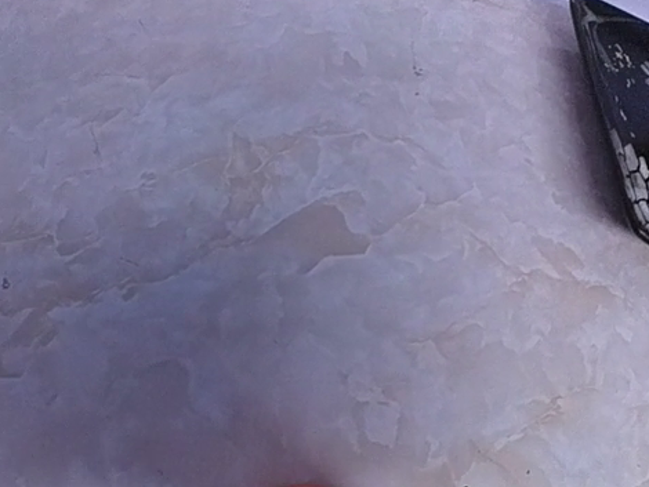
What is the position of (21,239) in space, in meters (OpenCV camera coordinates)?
(-0.133, -0.004, 0.186)

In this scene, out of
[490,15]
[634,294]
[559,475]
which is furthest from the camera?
[490,15]

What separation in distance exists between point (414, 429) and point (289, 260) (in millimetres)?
82

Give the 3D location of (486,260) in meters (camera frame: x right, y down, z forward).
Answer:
(0.070, 0.007, 0.204)

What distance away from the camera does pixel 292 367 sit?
17.6 centimetres

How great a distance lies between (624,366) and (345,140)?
16.7 centimetres

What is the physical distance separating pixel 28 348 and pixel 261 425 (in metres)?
0.10

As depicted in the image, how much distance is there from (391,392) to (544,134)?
161 millimetres

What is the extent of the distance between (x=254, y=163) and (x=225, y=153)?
0.01 m

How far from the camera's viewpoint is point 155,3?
0.840ft

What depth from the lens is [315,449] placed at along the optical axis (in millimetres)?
164

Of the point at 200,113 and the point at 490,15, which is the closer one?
the point at 200,113

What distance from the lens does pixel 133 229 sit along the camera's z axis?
0.634 feet

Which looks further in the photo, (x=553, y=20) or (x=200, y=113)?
(x=553, y=20)

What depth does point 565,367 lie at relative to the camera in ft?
0.61

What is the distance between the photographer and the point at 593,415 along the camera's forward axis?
7.02 inches

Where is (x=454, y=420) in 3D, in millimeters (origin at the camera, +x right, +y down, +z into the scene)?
(50, 67, 173)

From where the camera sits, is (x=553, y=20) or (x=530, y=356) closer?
(x=530, y=356)

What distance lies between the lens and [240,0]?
0.26m

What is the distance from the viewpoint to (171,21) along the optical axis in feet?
0.82

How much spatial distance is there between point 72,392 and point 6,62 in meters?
0.20

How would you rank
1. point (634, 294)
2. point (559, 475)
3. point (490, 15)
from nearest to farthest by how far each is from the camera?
point (559, 475) → point (634, 294) → point (490, 15)

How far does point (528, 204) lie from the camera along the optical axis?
0.718ft
